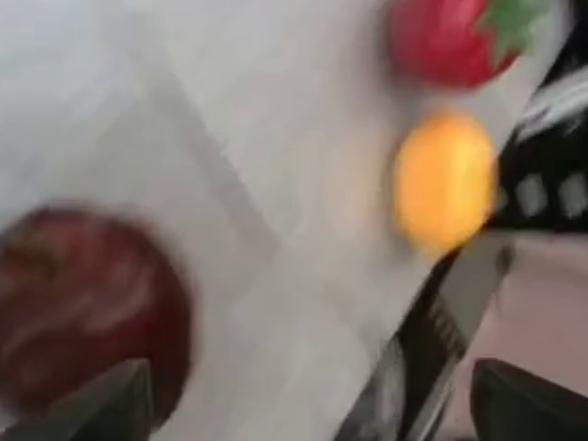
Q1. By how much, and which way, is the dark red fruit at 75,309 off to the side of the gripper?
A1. It comes to 57 mm to the left.

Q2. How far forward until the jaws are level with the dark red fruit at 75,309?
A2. Around 43 mm forward.

